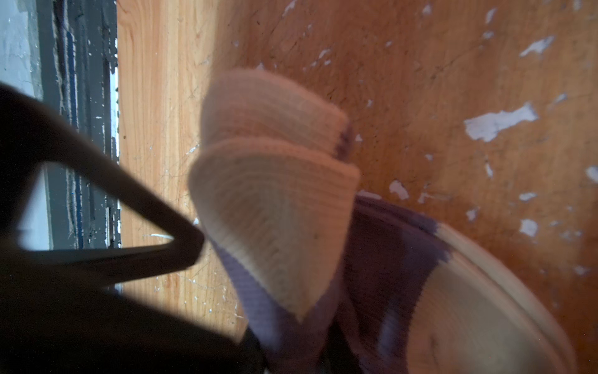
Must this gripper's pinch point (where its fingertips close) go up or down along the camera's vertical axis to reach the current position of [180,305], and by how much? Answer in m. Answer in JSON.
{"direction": "down", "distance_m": 0.036}

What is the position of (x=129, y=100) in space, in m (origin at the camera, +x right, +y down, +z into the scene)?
(-0.121, -0.056, 0.156)

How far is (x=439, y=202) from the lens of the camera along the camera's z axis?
0.09 meters

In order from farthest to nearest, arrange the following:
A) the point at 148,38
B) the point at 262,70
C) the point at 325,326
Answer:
the point at 148,38, the point at 262,70, the point at 325,326

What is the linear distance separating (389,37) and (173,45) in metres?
0.13

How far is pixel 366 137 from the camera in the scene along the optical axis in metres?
0.10

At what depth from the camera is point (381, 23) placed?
0.09 m

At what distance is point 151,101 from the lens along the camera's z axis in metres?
0.15

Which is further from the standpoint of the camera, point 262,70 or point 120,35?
point 120,35

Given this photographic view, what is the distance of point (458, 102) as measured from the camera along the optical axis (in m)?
0.08

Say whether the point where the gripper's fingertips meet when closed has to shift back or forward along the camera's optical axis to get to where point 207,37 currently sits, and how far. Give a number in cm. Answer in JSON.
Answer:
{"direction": "forward", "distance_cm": 2.9}

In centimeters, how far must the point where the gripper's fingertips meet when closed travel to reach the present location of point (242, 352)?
3.9

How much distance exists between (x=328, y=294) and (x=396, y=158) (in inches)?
2.37

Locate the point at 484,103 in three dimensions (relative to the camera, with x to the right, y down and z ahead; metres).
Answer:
(0.071, -0.027, 0.078)

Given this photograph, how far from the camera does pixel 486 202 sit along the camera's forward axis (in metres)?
0.08

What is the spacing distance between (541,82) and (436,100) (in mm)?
30

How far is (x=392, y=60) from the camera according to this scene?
0.288 ft

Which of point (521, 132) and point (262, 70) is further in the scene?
point (262, 70)

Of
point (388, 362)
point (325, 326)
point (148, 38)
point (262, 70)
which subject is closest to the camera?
point (325, 326)

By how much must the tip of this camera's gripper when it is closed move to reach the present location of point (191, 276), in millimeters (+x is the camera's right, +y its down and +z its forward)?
(-70, 13, 54)

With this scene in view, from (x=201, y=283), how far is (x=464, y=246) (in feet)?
0.49

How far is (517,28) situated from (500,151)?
0.04m

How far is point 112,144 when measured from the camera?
0.17 meters

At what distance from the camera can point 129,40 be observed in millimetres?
150

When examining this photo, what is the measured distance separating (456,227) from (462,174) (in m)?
0.02

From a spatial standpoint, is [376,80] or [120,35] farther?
[120,35]

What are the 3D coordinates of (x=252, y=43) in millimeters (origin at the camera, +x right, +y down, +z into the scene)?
(-21, -69, 113)
